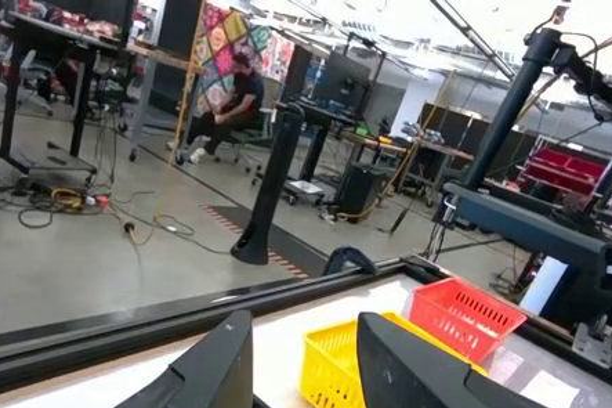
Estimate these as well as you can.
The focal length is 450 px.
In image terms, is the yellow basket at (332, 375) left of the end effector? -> no
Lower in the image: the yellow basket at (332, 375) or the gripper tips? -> the yellow basket at (332, 375)
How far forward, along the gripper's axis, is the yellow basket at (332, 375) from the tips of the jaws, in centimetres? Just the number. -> 20.2
